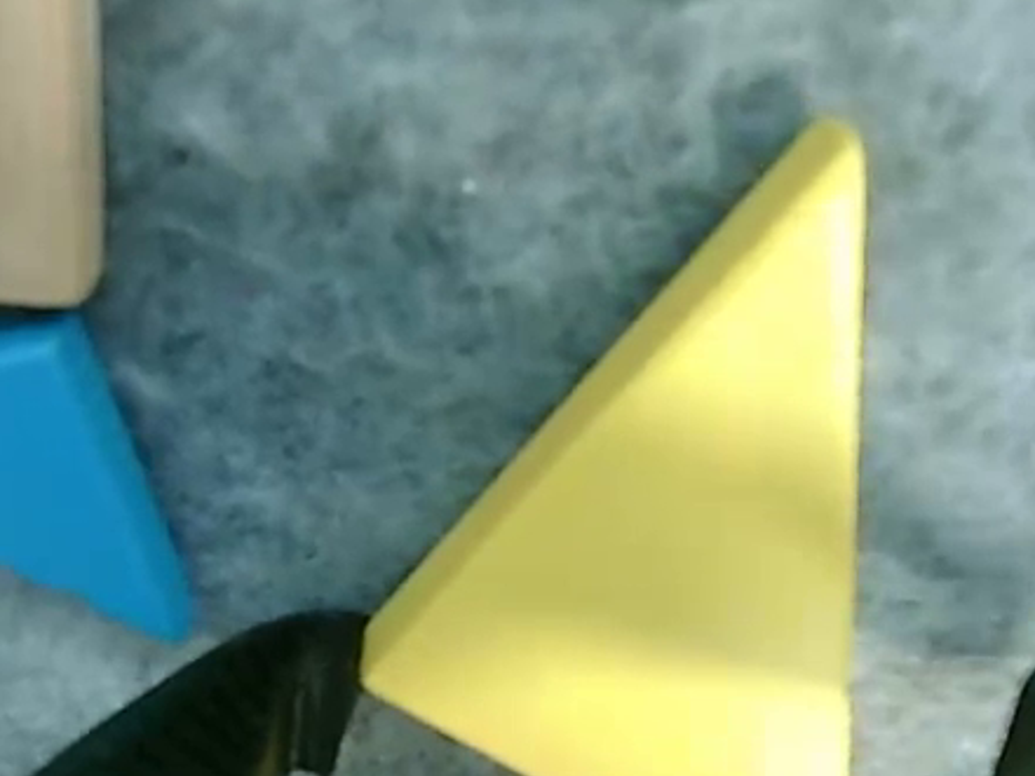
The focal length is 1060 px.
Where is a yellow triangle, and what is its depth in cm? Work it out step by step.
Position in the image: (627, 629)
Edges: (462, 519), (852, 530)
Apparent size = sqrt((852 - 462)^2 + (530 - 519)^2) = 390 px
Physical size: about 3.6 cm
Depth = focal length * physical size / apparent size = 1060 * 3.6 / 390 = 9.8 cm
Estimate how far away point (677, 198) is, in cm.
9.2
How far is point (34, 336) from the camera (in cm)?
9.1
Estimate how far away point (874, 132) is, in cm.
8.9
